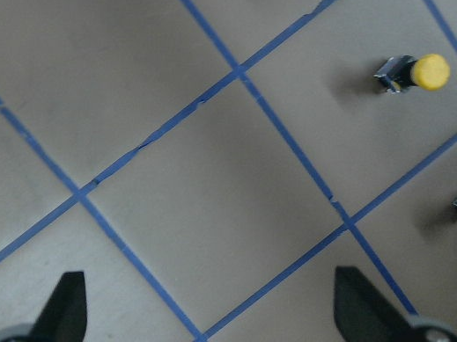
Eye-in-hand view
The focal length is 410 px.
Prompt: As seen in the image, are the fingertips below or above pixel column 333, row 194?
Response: below

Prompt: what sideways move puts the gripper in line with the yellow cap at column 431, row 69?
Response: right: 25 cm

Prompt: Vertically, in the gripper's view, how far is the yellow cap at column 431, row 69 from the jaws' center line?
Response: up: 9 cm

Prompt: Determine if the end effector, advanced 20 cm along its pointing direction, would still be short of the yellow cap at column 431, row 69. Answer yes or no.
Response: yes

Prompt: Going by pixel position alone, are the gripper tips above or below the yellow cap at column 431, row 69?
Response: below

